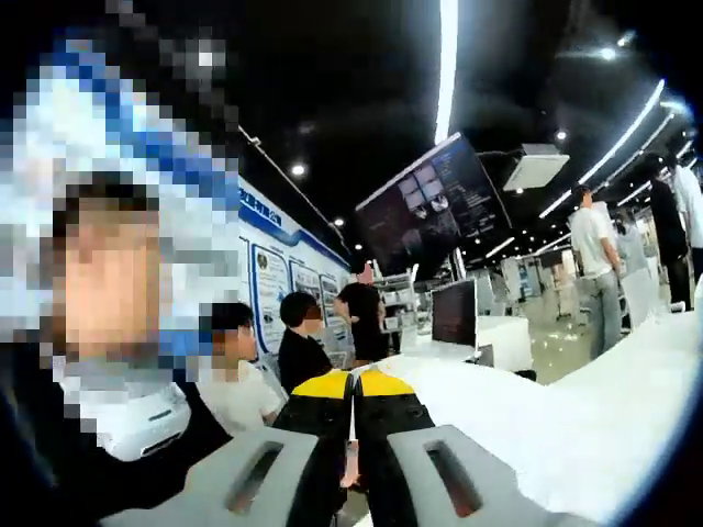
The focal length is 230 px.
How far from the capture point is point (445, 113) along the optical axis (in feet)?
4.893

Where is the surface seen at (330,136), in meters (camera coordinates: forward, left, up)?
(2.193, 0.239, 1.402)

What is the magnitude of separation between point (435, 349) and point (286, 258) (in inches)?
89.29

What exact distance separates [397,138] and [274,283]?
208.7cm

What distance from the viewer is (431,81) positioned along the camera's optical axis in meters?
1.497

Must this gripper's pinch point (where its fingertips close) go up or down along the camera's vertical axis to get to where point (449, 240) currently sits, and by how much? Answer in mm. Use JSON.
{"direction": "up", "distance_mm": 145}

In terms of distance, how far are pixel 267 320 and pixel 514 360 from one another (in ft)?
7.464

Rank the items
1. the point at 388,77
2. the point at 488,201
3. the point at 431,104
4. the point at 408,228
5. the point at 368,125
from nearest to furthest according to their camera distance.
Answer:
the point at 488,201 < the point at 408,228 < the point at 388,77 < the point at 431,104 < the point at 368,125

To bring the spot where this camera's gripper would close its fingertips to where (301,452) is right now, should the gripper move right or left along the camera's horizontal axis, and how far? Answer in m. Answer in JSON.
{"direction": "left", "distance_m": 0.026}

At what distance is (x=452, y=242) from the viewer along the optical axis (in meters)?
0.728

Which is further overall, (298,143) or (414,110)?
(298,143)

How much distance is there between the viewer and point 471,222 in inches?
25.81

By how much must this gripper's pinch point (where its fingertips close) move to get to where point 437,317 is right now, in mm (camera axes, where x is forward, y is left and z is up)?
(748, -334, -150)

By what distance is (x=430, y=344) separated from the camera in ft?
2.900

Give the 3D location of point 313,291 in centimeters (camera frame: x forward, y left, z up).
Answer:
(324.9, 55.1, -34.6)

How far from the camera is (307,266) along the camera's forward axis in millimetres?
3243

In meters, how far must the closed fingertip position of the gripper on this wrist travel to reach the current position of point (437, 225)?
0.713

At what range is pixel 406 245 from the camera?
88.0 centimetres

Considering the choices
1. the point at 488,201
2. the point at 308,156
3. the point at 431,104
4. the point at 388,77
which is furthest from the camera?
the point at 308,156

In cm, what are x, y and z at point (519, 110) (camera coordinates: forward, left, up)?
(158.5, -183.4, 172.9)

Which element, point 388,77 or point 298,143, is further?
point 298,143

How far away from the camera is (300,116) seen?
1.871 metres

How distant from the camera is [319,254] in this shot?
386.0cm

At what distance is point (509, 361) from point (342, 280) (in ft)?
11.666

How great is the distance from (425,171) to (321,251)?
11.027 feet

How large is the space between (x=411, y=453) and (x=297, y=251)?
10.220 ft
